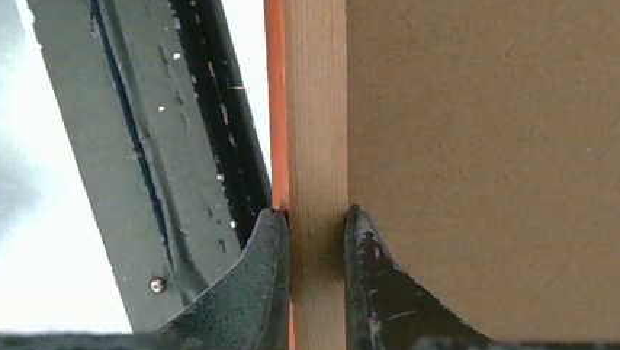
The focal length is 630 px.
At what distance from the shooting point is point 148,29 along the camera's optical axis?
0.41 m

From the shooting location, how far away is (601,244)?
8.19 inches

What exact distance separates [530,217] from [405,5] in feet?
0.26

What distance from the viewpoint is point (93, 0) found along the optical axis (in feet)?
1.38

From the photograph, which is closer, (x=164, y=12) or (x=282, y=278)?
(x=282, y=278)

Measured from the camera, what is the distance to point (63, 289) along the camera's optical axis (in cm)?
51.1

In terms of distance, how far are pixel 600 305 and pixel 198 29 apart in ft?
0.98

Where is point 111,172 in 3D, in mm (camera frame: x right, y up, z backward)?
(-142, 2, -452)

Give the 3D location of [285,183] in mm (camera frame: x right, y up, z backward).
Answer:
(-5, -2, -131)

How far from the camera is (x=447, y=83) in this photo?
18.0 centimetres

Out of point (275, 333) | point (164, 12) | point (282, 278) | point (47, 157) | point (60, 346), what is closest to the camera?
point (60, 346)

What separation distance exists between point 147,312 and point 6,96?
198mm

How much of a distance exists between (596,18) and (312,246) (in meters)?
0.13

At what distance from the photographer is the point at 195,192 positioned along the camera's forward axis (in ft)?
1.41

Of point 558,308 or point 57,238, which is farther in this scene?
point 57,238

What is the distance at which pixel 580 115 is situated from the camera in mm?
195

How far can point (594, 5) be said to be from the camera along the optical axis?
0.19 meters

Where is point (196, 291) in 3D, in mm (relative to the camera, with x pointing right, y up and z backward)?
(-81, -83, -452)

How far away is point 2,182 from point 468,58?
1.454 ft

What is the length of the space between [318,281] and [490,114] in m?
0.11

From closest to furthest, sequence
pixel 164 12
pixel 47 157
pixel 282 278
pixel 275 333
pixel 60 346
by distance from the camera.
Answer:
pixel 60 346 → pixel 275 333 → pixel 282 278 → pixel 164 12 → pixel 47 157

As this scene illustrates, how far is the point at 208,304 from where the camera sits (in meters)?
0.09

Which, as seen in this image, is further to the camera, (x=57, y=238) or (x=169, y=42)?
(x=57, y=238)
